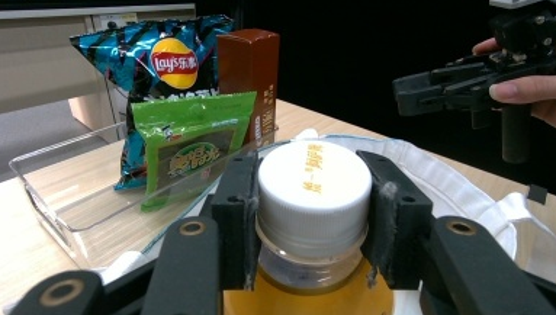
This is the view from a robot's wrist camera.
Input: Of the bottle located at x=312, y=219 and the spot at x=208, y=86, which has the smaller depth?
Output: Looks like the bottle located at x=312, y=219.
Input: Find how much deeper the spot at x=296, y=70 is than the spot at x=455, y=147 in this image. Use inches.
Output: Depth difference is 12.0 inches.
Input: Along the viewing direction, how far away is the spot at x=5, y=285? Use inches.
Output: Somewhere near 11.3 inches.
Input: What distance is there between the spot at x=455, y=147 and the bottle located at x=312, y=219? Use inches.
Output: Straight line: 45.7 inches.
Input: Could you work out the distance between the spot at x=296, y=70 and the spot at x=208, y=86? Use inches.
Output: Around 41.3 inches, point to point.
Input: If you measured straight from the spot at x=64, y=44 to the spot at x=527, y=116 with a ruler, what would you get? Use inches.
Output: About 62.7 inches, straight-line.
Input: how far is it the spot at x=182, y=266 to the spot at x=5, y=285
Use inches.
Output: ~13.3 inches
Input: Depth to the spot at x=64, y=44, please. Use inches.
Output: 52.1 inches.
